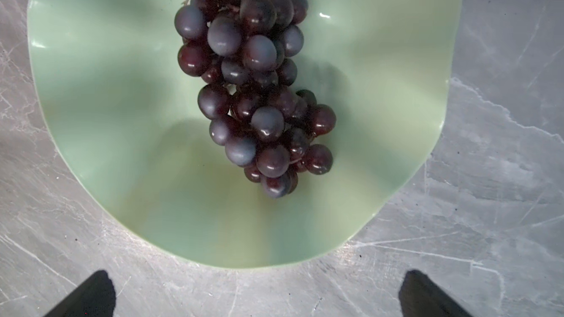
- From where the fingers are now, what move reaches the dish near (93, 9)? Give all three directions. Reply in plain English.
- Go 9.3 cm to the left, 6.9 cm up and 11.3 cm forward.
